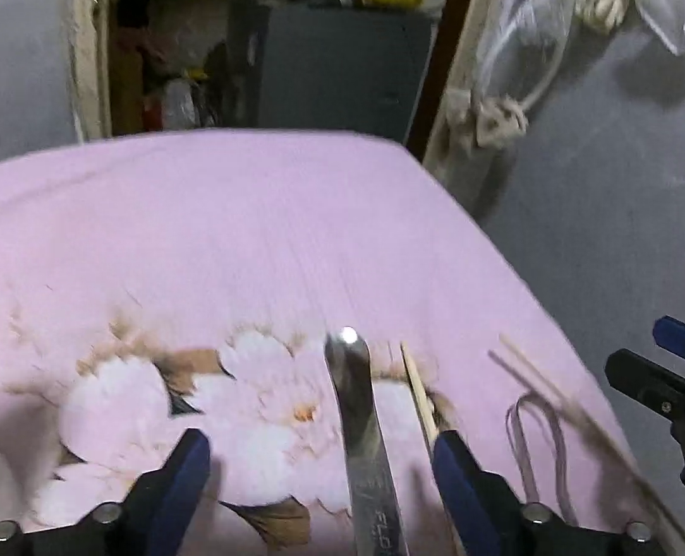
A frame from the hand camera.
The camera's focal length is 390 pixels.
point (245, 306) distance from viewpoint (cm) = 19.1
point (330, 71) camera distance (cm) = 95.7
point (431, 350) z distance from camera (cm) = 19.6
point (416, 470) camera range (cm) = 14.2
